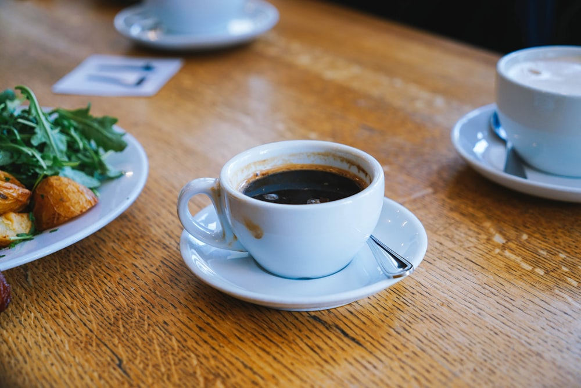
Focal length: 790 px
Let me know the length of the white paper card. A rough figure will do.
13 centimeters
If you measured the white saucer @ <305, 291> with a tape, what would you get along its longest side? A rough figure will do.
13 centimeters
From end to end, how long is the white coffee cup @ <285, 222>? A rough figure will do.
11 centimeters
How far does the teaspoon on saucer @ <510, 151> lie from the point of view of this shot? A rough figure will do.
59 centimeters
